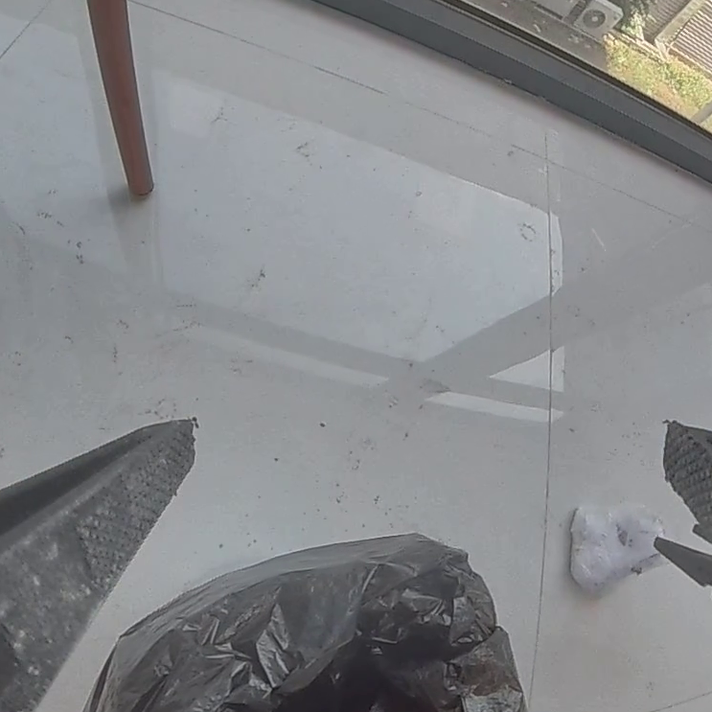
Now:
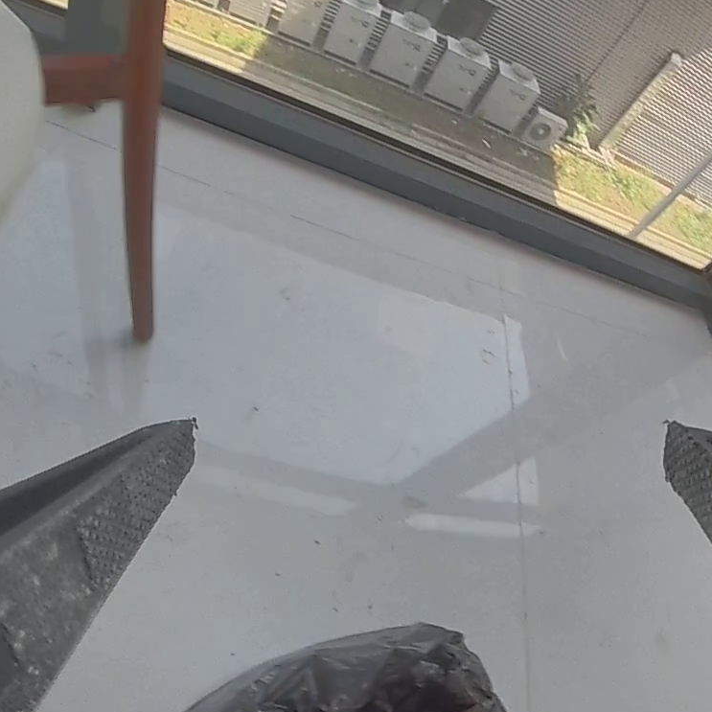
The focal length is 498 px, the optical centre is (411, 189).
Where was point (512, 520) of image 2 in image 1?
[542, 416]
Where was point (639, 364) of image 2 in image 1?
[691, 258]
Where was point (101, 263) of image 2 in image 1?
[100, 117]
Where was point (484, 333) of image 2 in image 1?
[526, 208]
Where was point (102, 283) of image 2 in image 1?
[100, 138]
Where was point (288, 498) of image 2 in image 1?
[296, 377]
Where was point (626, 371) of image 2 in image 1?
[677, 264]
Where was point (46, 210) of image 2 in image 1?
[43, 64]
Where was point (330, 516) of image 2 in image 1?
[341, 399]
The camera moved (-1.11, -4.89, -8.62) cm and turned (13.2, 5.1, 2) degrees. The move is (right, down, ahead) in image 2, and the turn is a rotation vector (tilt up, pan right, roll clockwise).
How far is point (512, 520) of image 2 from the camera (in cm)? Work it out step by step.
In image 1: (542, 416)
Lens distortion: too large to triangulate
Estimated depth ≈ 60.1 cm
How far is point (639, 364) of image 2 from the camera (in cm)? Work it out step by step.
In image 1: (691, 258)
Lens distortion: too large to triangulate
Estimated depth ≈ 93.1 cm
